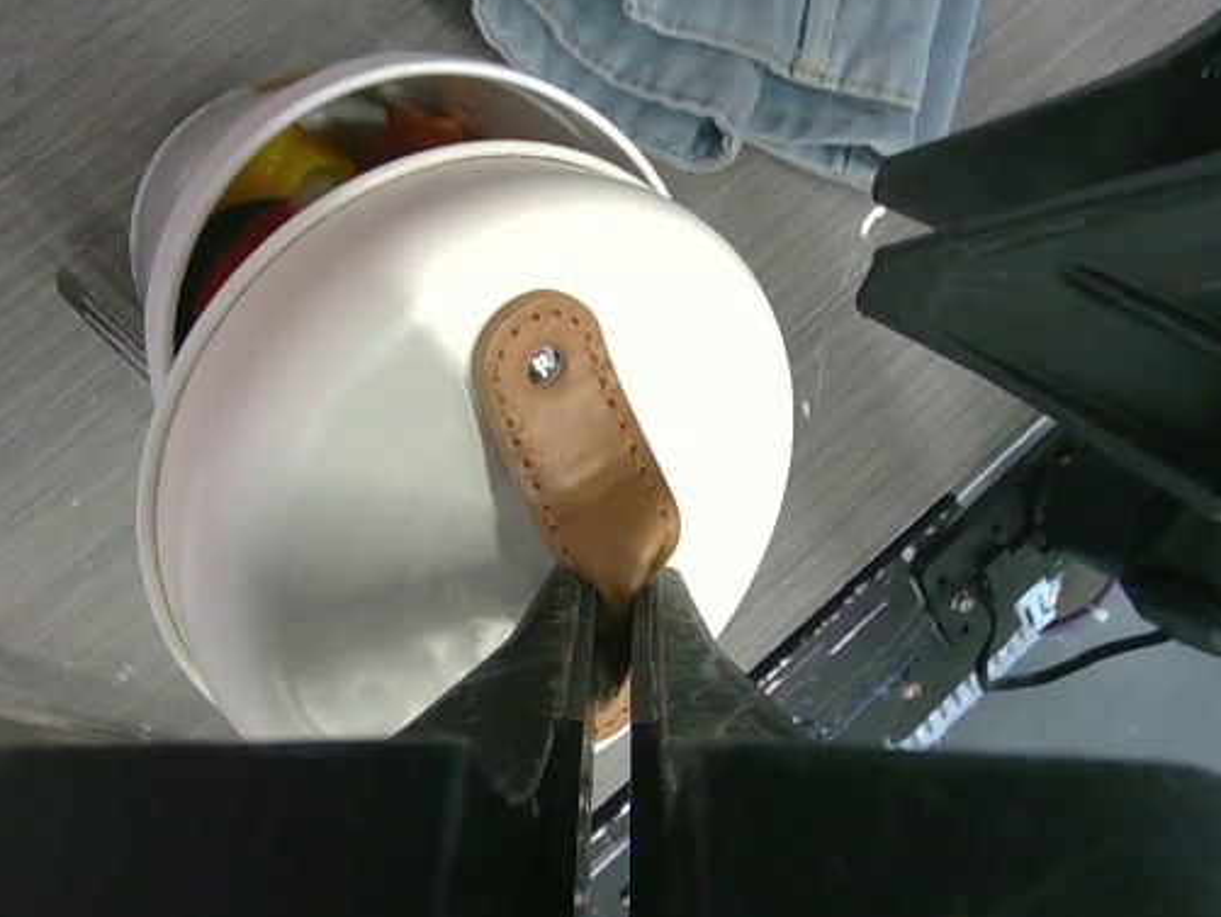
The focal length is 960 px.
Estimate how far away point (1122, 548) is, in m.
0.453
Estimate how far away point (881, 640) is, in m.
0.490
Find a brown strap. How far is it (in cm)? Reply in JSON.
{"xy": [582, 465], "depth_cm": 13.1}
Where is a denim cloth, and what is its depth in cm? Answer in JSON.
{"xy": [789, 18], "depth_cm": 32.9}
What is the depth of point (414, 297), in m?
0.118
